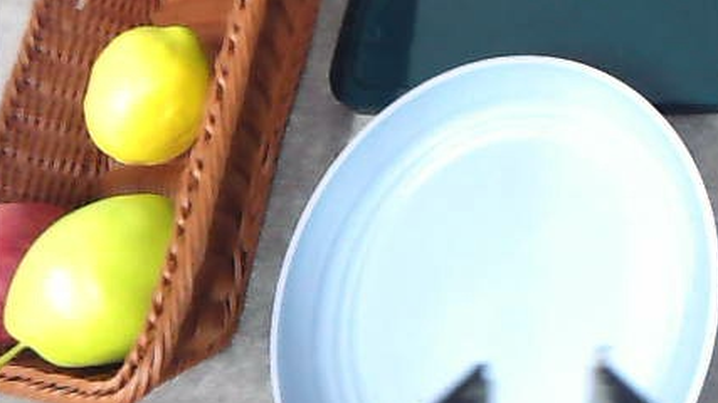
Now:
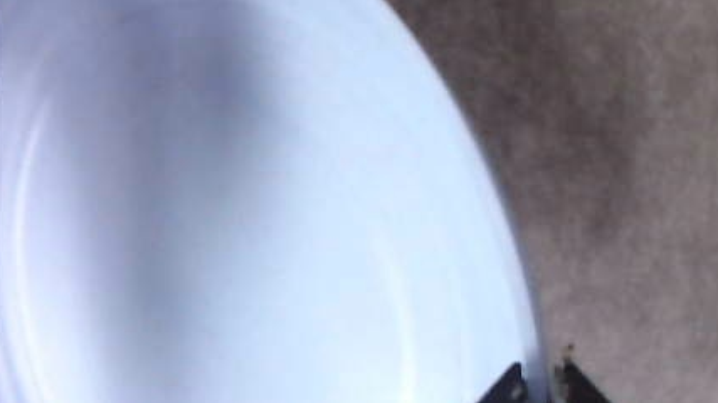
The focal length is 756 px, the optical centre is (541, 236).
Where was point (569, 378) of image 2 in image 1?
on the gripper
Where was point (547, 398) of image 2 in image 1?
on the gripper
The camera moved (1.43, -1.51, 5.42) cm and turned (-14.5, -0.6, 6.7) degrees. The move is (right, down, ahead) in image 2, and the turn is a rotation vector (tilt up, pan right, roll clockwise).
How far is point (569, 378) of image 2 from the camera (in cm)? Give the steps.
In image 1: it moves with the camera, so can't triangulate
Estimated depth ≈ 12.2 cm
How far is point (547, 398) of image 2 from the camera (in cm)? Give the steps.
In image 1: it moves with the camera, so can't triangulate
Estimated depth ≈ 11.8 cm
